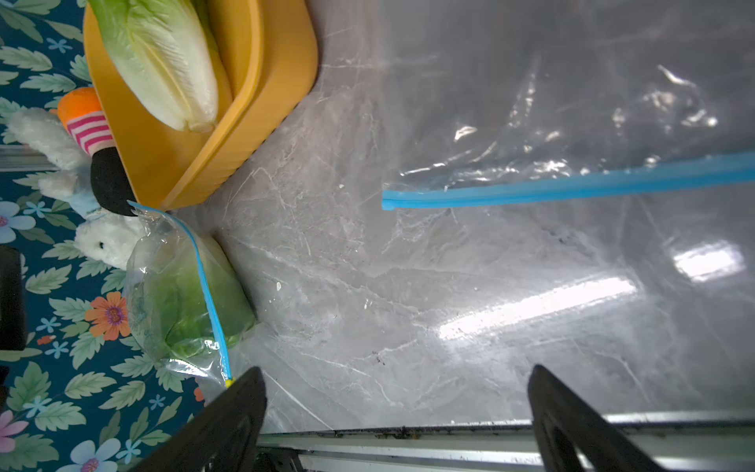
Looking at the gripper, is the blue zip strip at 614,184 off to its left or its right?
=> Easy: right.
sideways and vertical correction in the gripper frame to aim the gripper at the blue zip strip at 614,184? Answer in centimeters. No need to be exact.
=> You'd move 12 centimeters right and 4 centimeters up.
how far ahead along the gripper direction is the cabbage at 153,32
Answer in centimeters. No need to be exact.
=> About 21 centimeters along the axis.
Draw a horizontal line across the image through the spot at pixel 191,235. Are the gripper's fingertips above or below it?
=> The gripper's fingertips appear below the spot at pixel 191,235 in the image.
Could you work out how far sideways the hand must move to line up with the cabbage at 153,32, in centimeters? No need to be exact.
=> For the cabbage at 153,32: 21 centimeters left.
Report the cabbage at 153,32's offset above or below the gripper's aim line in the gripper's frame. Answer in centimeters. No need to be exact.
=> Move 13 centimeters up.
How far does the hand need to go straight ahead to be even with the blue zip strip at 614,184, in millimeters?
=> 79 millimeters or so.
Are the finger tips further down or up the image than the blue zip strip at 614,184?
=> In the image, the finger tips appear further down.
